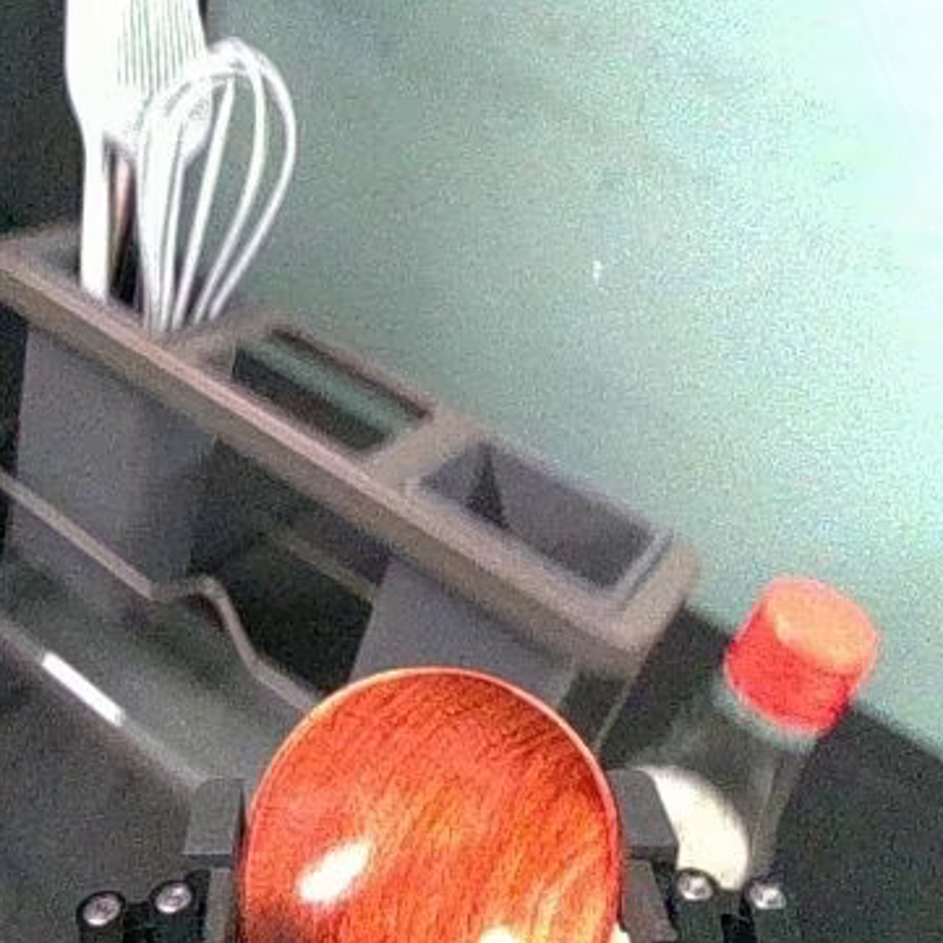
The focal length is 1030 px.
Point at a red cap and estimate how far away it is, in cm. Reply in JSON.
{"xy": [805, 649], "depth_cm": 24.6}
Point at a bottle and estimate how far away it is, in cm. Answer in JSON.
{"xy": [730, 758], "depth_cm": 26.7}
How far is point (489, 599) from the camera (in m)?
0.261
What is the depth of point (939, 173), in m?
0.664
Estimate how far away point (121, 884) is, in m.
0.336
